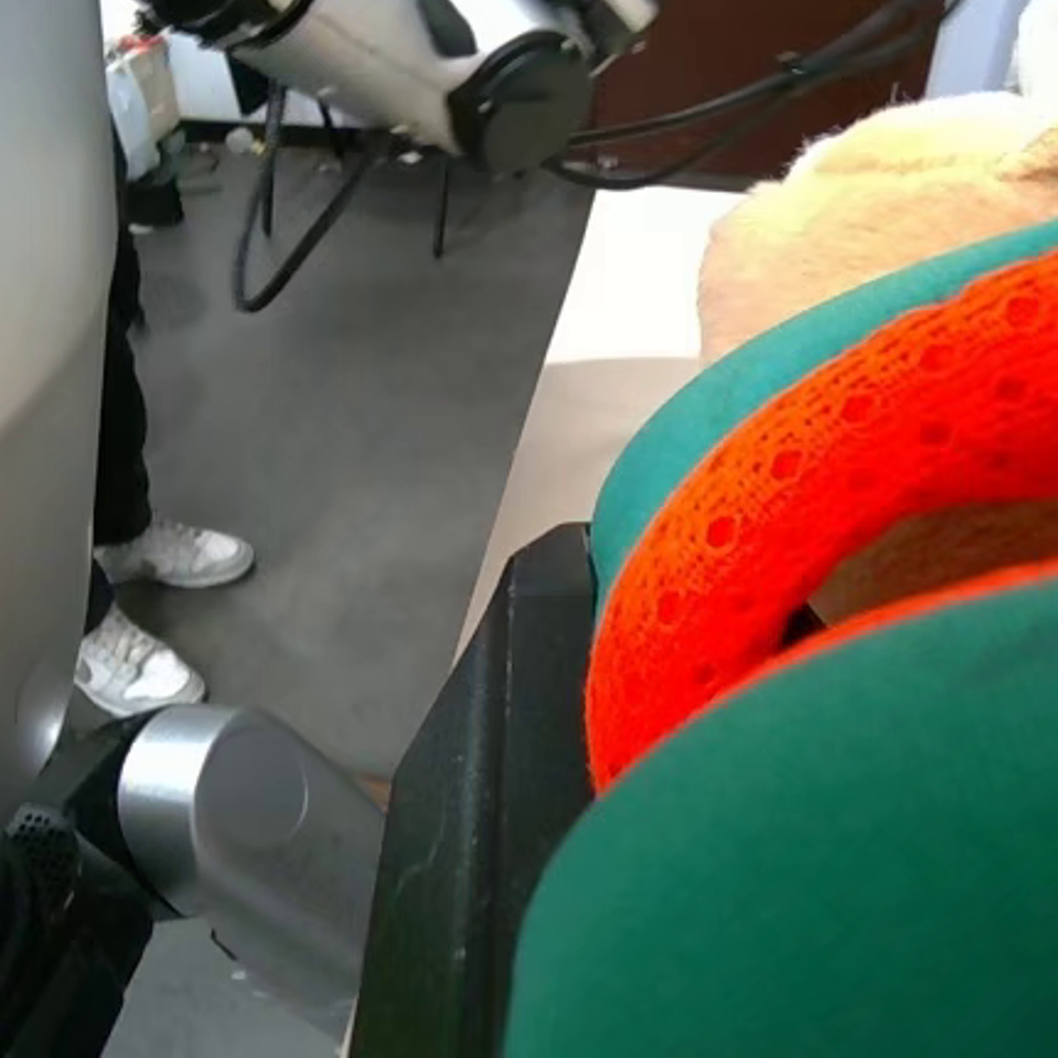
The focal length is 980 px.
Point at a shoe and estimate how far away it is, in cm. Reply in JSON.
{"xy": [175, 554], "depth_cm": 121.8}
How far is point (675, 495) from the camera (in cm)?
6.1
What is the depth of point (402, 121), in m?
0.35
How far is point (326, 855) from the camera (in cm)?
41.1
